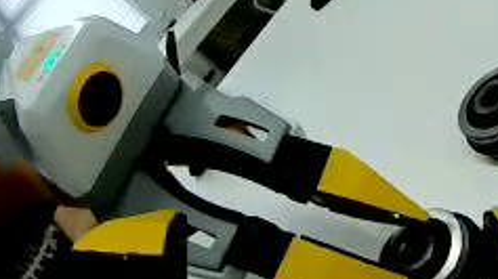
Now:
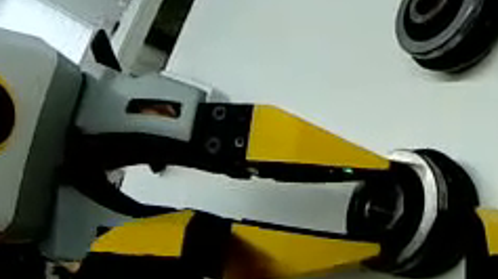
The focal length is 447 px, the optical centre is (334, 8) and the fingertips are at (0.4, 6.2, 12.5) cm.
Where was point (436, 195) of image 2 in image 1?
[460, 249]
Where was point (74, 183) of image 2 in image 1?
[149, 171]
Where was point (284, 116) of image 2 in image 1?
[356, 162]
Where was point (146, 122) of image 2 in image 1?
[231, 138]
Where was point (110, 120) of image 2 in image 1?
[198, 127]
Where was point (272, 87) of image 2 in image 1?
[333, 130]
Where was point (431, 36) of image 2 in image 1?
[487, 127]
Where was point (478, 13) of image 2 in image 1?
out of view
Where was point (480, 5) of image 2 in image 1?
out of view
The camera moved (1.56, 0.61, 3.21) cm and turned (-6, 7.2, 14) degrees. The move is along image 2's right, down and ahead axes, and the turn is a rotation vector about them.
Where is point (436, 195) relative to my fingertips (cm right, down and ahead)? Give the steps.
In image 1: (460, 249)
Lens distortion: too large to triangulate
Depth by eye ≈ 12.0 cm
Right of the camera ≈ 3.0 cm
Down from the camera ≈ 5.4 cm
Offset = (right, down, depth) - fingertips = (3.0, 5.4, 12.0) - (0.4, 6.2, 12.5) = (2.6, -0.8, -0.5) cm
Would the fingertips close on that exact spot? maybe
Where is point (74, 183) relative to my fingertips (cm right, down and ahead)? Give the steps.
In image 1: (149, 171)
Lens distortion: too large to triangulate
Depth by eye ≈ 14.4 cm
Right of the camera ≈ -10.2 cm
Down from the camera ≈ 6.9 cm
Offset = (right, down, depth) - fingertips = (-10.2, 6.9, 14.4) - (0.4, 6.2, 12.5) = (-10.6, 0.7, 1.9) cm
Would the fingertips close on that exact spot? no
